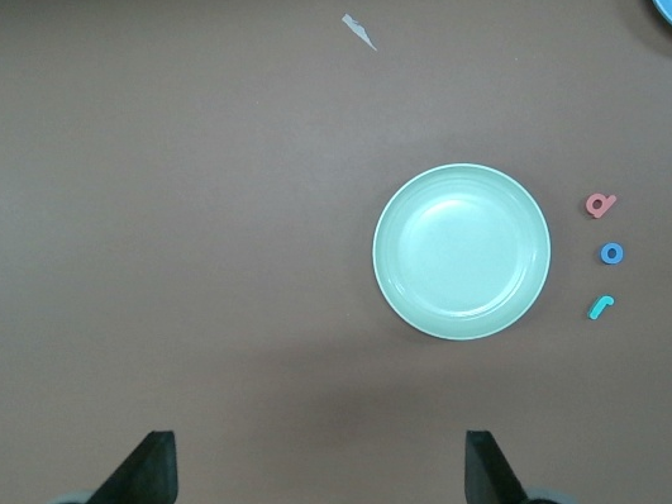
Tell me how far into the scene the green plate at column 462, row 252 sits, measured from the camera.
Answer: Estimated at 56.1 centimetres.
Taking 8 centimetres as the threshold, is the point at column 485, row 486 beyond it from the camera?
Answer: Yes
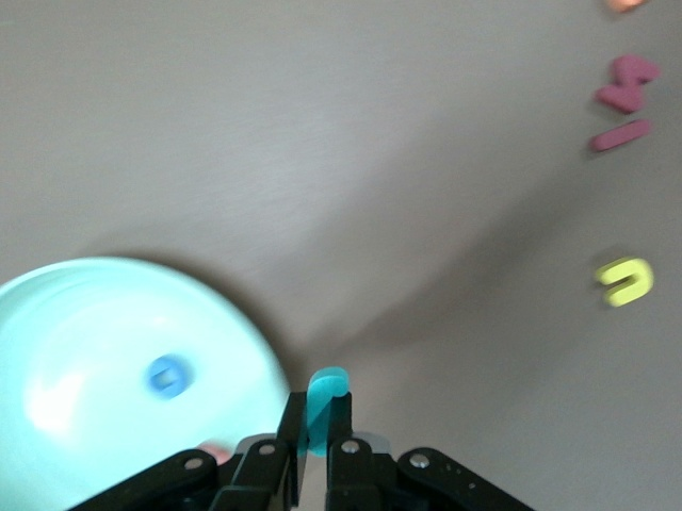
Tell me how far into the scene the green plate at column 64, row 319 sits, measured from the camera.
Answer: Estimated at 23.8 centimetres.
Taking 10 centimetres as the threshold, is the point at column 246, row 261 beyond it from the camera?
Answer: Yes
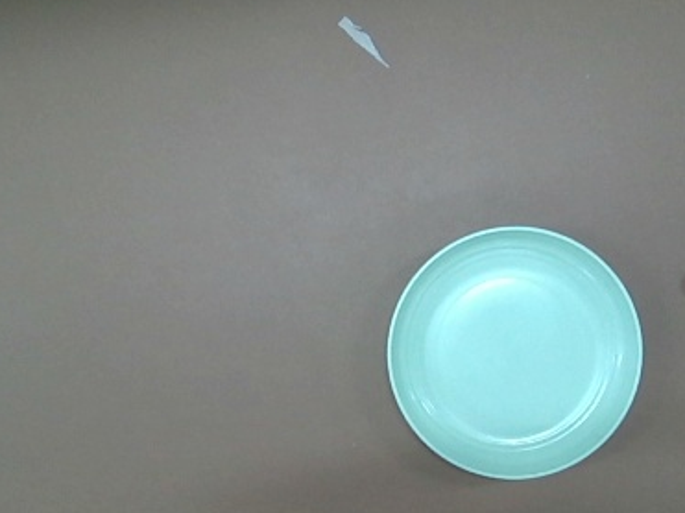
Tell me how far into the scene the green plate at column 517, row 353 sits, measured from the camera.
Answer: Estimated at 56.4 centimetres.
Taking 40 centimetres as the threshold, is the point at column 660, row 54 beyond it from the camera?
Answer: Yes
